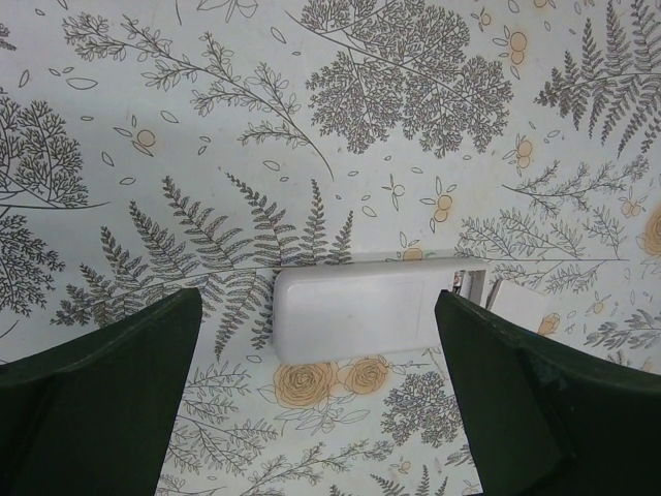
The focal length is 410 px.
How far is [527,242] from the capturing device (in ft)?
0.872

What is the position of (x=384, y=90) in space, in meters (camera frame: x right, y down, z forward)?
(0.032, -0.083, 0.208)

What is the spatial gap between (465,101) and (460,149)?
1.01 inches

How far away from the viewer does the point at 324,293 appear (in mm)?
212

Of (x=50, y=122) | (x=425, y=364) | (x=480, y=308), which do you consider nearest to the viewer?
(x=480, y=308)

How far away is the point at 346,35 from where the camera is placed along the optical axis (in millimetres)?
195

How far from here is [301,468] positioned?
266mm

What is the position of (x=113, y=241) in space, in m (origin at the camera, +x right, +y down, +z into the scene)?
(-0.099, -0.005, 0.191)

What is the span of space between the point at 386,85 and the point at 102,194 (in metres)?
0.148

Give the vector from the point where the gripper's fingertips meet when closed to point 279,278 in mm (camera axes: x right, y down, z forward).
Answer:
(-21, -4, 63)

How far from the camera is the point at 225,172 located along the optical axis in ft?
0.646

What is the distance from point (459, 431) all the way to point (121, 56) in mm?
315

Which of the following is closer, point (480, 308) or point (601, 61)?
point (480, 308)

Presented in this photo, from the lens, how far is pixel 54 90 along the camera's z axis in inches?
6.58

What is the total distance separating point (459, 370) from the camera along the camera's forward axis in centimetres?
12.5

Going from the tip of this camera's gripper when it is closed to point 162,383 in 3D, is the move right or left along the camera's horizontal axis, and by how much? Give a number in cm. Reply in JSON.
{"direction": "left", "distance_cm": 4.5}

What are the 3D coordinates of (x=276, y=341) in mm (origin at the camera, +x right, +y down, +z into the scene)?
(-25, 48, 216)

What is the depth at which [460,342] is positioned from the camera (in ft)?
0.410

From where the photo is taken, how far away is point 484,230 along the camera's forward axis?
0.253 metres

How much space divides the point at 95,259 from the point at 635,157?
338 mm

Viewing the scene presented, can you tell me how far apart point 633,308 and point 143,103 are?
37.2 cm

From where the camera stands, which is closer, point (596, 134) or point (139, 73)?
point (139, 73)

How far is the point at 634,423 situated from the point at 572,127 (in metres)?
0.246

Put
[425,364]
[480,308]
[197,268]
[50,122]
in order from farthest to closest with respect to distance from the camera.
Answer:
[425,364], [197,268], [50,122], [480,308]

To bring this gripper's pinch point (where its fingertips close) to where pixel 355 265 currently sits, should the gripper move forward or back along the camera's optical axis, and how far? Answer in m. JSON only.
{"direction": "forward", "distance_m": 0.076}

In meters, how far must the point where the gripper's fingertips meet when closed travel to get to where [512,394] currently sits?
0.075

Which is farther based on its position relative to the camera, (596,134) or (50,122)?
(596,134)
